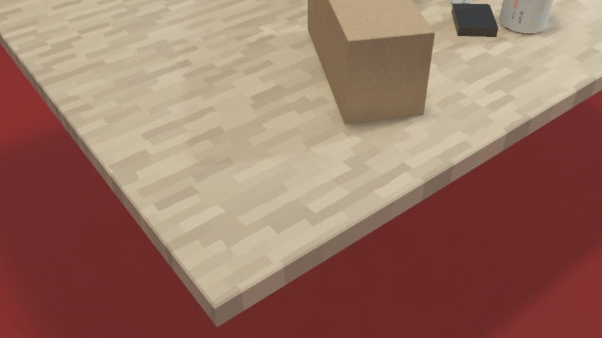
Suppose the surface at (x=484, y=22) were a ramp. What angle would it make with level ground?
~1 degree
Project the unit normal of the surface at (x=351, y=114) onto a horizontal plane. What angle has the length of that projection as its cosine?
~0 degrees
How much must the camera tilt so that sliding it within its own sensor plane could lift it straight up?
~42 degrees
